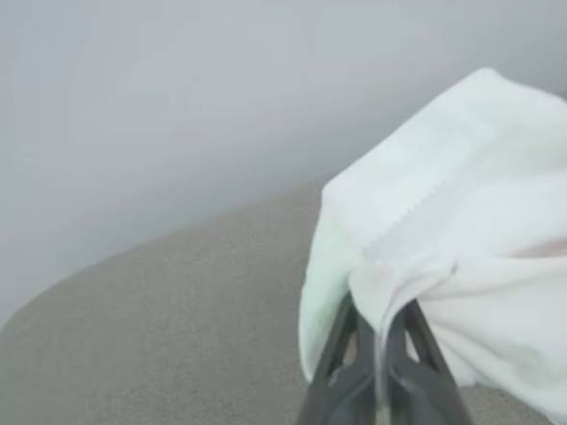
How far away from the viewer does the spot at pixel (158,355) sit in cm? A rough figure will do. Leave out the unit.
=> 38
Camera-to-spot at pixel (260,387) range in cm? A rough figure will do. Leave out the unit.
=> 34
How far does the spot at pixel (245,268) lie from the point of view of this shot in cm? A rough figure will do. Leave out the unit.
=> 40
